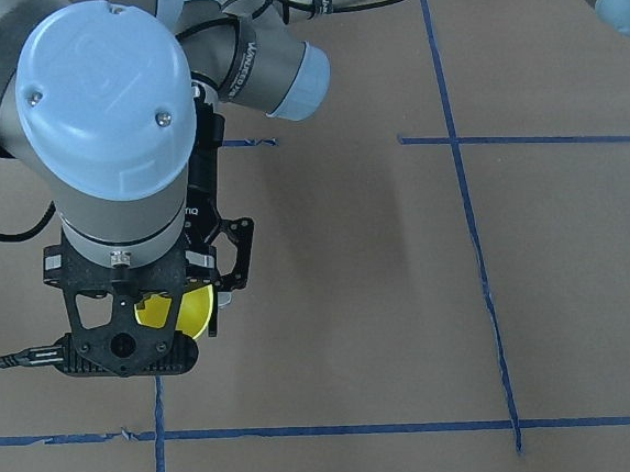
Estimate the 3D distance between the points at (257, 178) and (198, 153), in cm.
33.2
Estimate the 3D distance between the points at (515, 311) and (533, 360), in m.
0.07
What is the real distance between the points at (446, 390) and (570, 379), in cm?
14.9
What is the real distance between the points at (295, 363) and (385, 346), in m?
0.11
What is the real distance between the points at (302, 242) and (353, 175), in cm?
12.5
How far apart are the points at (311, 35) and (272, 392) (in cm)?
54.7
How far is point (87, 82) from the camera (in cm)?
31.3
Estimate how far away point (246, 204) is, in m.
0.96
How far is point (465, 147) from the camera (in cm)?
101.6
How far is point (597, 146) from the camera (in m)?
1.02
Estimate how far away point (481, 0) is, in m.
1.13
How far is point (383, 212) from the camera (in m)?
0.97
